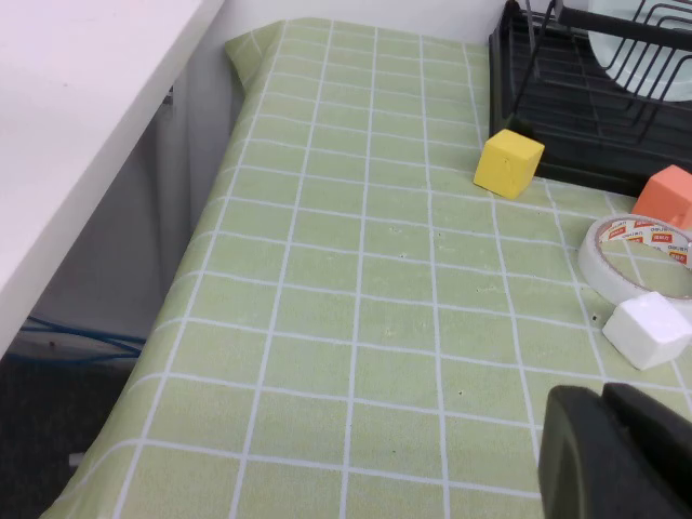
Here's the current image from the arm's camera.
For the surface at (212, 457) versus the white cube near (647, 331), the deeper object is the white cube near (647, 331).
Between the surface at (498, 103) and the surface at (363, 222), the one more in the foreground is the surface at (363, 222).
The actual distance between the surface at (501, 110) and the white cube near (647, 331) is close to 27.1 centimeters.
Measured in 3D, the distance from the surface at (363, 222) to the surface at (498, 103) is 22.0 centimeters.
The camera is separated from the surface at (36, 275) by 36.5 centimeters.
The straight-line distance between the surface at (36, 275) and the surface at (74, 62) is 22.9 centimeters.
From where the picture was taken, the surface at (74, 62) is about 51.7 centimeters away.
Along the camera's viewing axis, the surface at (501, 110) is 58.4 centimeters out.
